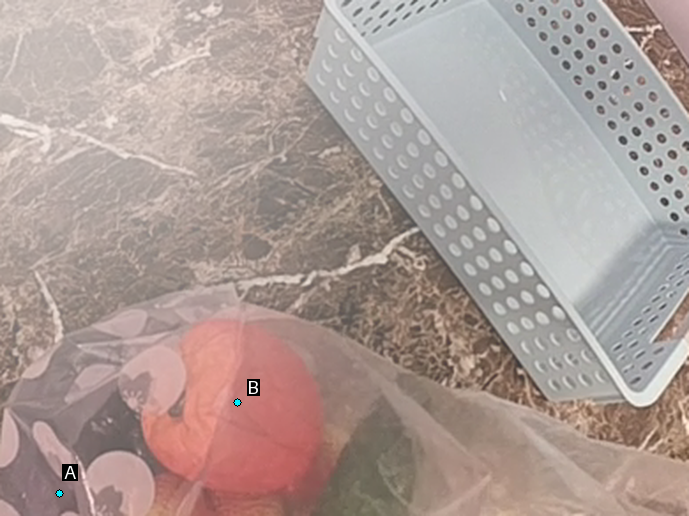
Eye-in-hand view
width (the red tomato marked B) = 2.2 inches.
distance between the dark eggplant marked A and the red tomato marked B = 3.5 inches.
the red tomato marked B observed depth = 7.9 inches.
